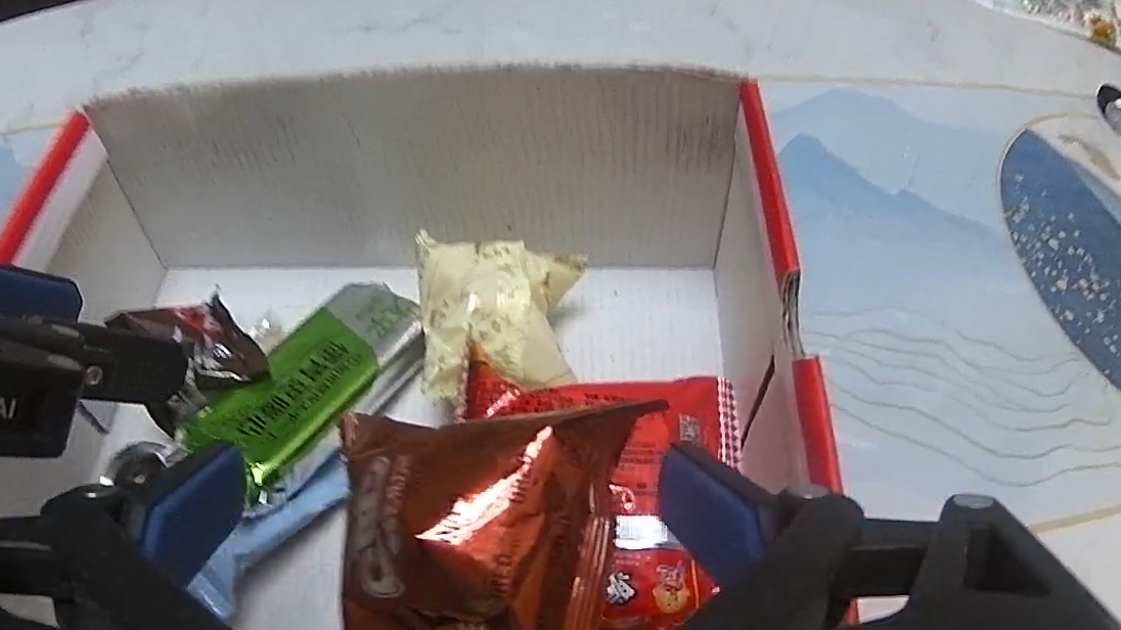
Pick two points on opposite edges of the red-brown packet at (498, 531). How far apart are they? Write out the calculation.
True size ~ 6.3 cm
Endpoints: (348, 534), (613, 530)
Size in the image = sqrt((613 - 348)**2 + (534 - 530)**2) = 265 px
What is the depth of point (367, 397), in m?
0.290
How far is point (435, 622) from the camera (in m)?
0.163
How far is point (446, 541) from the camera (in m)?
0.161
